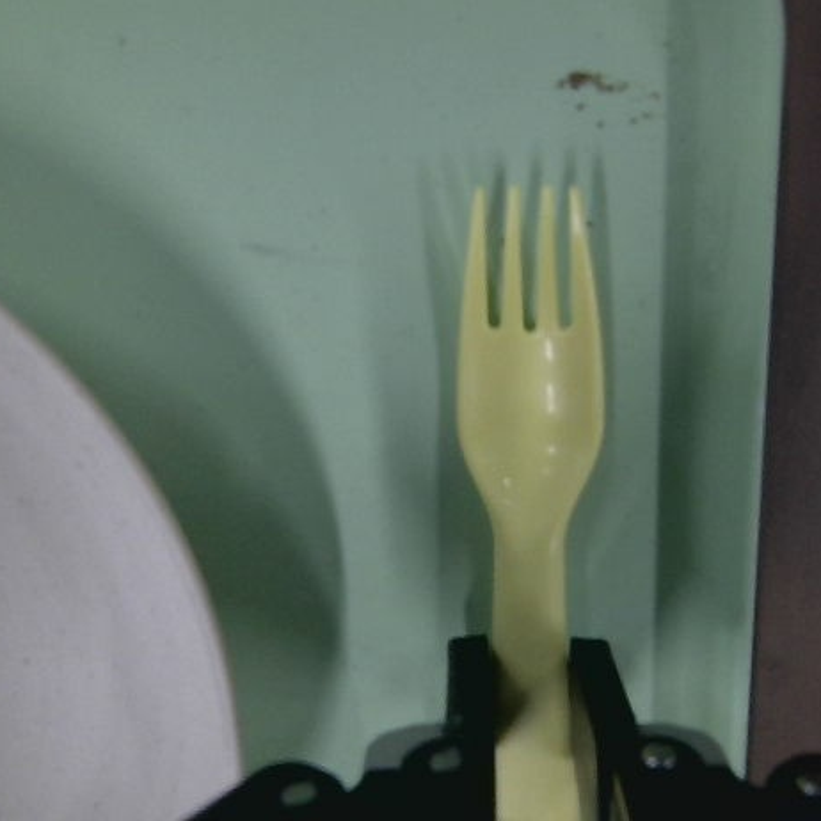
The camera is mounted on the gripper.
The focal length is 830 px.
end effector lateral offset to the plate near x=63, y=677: left 8.7cm
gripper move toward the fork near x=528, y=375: left 0.1cm, then up 6.3cm, then back 1.2cm
